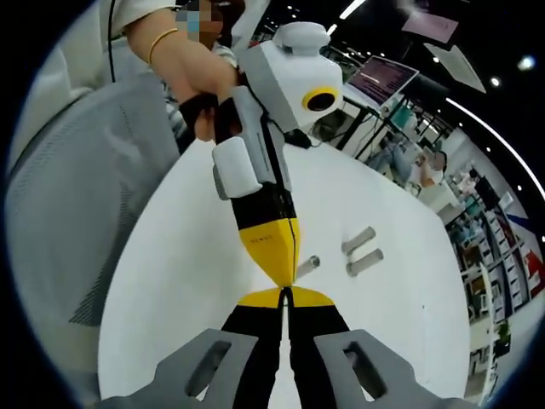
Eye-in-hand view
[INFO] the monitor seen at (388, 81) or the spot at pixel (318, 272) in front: the spot at pixel (318, 272)
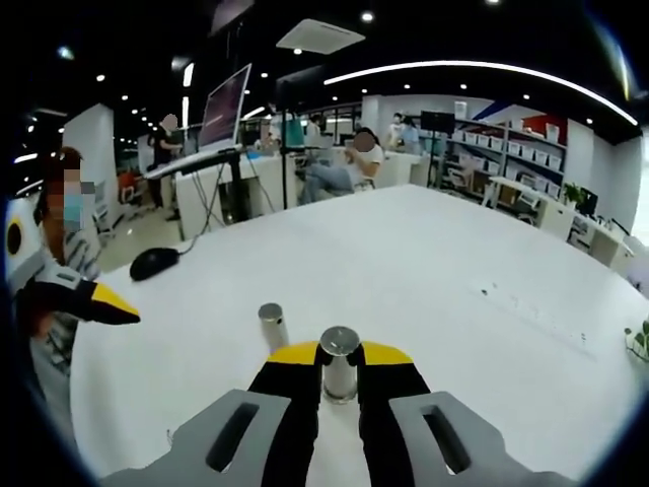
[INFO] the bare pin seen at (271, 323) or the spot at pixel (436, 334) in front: the bare pin seen at (271, 323)
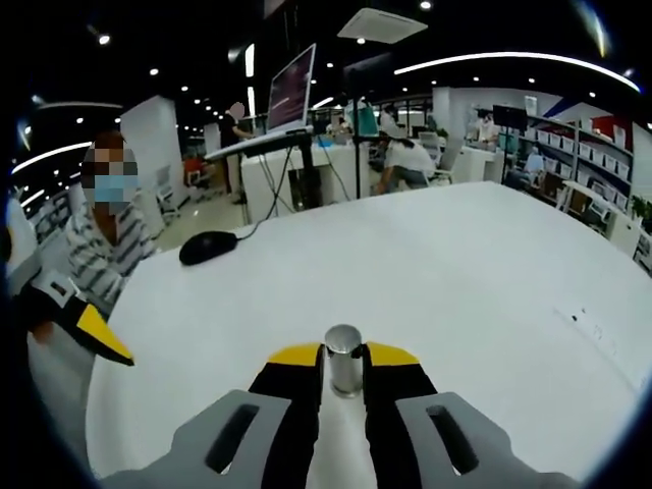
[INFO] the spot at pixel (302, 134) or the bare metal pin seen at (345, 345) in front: the bare metal pin seen at (345, 345)
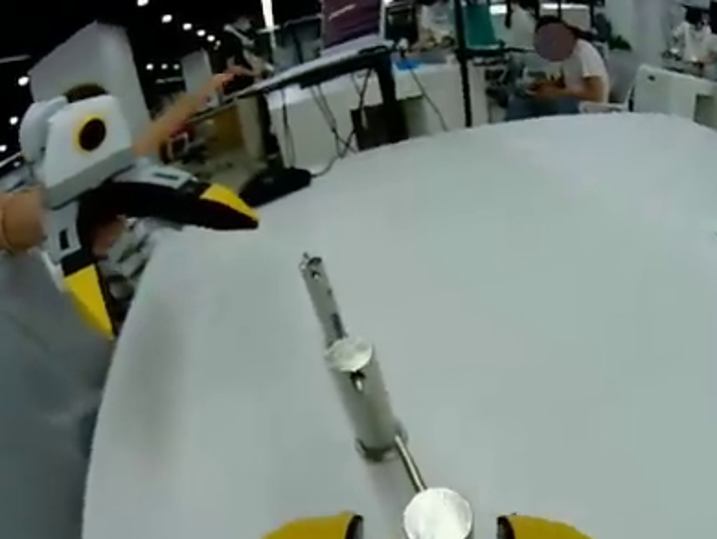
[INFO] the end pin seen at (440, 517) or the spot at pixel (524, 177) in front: the end pin seen at (440, 517)
